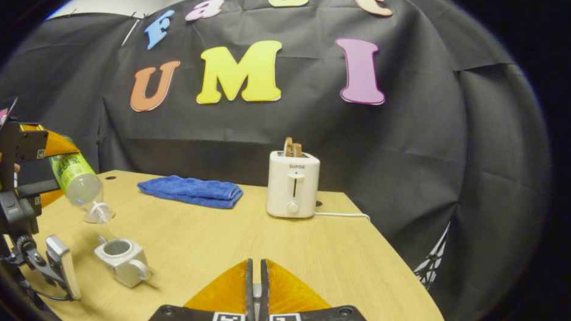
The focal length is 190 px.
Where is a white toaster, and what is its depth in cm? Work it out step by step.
Pixel: (294, 171)
Edges: (268, 183), (317, 186)
Size in the image = √((317 - 268)² + (186 - 183)²) = 49 px
Physical size ≈ 12.3 cm
Depth = focal length · physical size / size in the image = 190 · 12.3 / 49 = 47.7 cm
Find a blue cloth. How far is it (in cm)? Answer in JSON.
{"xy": [213, 194], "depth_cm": 57.6}
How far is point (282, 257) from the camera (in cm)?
31.5
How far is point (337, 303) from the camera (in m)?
0.185
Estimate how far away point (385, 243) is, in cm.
32.9
